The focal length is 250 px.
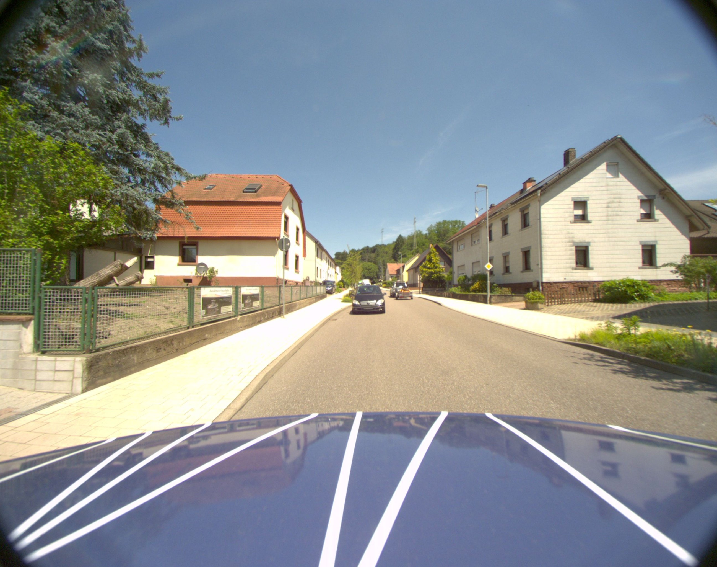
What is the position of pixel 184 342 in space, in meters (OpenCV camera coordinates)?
(-3.53, 1.12, 5.08)

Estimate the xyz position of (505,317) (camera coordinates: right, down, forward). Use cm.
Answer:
(655, 141, 1131)

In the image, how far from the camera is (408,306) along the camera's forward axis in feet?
62.1

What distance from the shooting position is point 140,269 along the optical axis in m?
18.5

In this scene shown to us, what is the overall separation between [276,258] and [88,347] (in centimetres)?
1576

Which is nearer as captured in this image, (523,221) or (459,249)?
(523,221)

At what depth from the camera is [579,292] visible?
13611 millimetres

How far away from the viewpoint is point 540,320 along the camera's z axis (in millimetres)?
10402

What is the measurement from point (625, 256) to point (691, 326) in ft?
36.5

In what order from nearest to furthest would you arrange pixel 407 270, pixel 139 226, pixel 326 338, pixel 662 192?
pixel 326 338
pixel 139 226
pixel 662 192
pixel 407 270

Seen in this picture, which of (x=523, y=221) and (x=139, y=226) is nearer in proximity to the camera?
(x=139, y=226)

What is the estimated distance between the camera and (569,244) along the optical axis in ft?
53.9

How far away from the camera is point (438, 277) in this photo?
115 feet

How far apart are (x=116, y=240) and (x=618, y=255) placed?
2426cm

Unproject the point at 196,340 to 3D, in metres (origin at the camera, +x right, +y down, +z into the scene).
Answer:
(-3.53, 1.18, 5.46)

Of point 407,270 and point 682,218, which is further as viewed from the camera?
point 407,270

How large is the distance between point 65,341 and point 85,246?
5.34 feet

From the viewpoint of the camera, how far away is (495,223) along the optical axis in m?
22.2

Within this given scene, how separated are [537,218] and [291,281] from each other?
1936 centimetres

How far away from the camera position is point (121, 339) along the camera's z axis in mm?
4430

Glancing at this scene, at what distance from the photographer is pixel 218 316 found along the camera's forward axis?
638 centimetres

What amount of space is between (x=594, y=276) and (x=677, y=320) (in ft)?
28.7

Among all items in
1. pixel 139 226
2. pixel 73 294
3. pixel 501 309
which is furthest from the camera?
pixel 501 309
